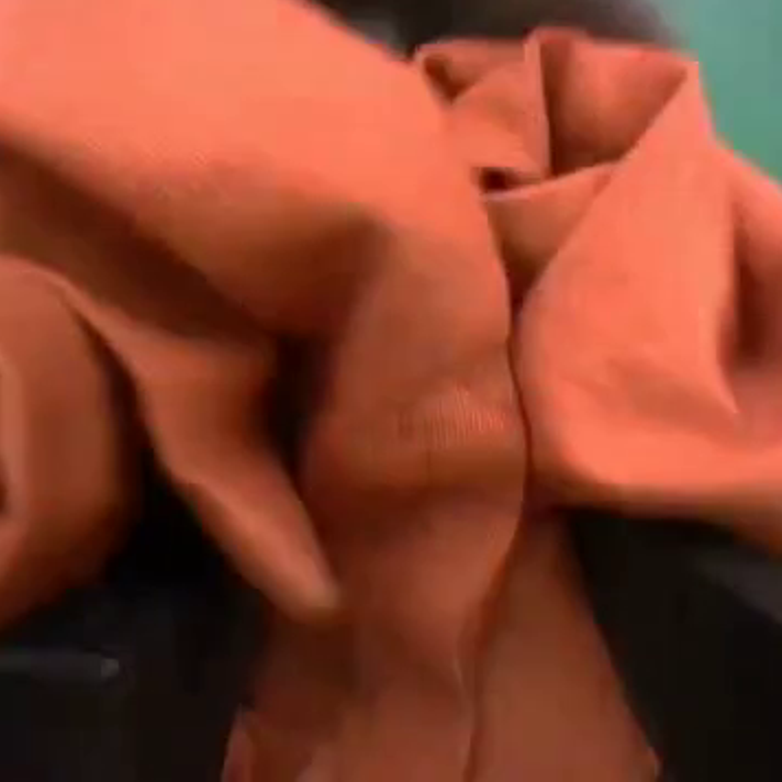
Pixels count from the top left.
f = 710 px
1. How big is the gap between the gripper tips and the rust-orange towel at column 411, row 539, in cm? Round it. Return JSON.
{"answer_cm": 3}
